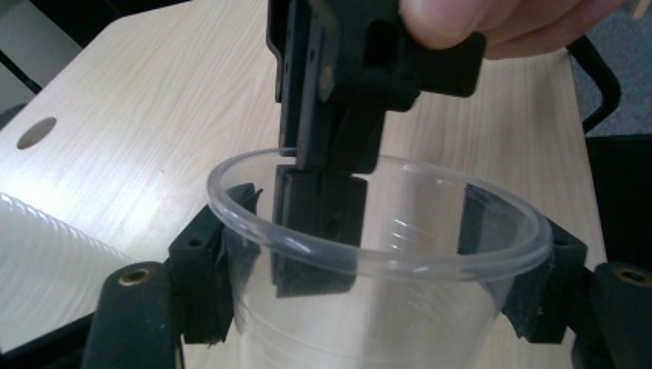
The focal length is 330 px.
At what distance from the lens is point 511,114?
19.6 centimetres

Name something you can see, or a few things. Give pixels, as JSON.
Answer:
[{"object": "single clear plastic cup", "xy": [369, 306]}]

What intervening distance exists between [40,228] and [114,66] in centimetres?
35.2

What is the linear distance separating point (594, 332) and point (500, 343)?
8.1 centimetres

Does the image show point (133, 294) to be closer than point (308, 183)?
Yes

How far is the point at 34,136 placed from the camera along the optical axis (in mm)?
380

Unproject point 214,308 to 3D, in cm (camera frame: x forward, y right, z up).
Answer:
(7.1, -2.4, -2.6)

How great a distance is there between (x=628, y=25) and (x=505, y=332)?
4.314ft

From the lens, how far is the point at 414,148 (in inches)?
7.99

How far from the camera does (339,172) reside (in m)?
0.092

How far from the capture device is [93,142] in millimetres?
328

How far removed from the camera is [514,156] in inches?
7.08

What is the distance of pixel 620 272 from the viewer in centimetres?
6.5

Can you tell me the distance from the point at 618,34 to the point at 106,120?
4.380 feet

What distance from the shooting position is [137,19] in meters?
0.500

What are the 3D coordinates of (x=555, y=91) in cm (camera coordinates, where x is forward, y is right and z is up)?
(19.6, 13.6, 5.5)

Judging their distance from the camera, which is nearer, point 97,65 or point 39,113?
point 39,113

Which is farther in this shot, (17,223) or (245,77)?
(245,77)
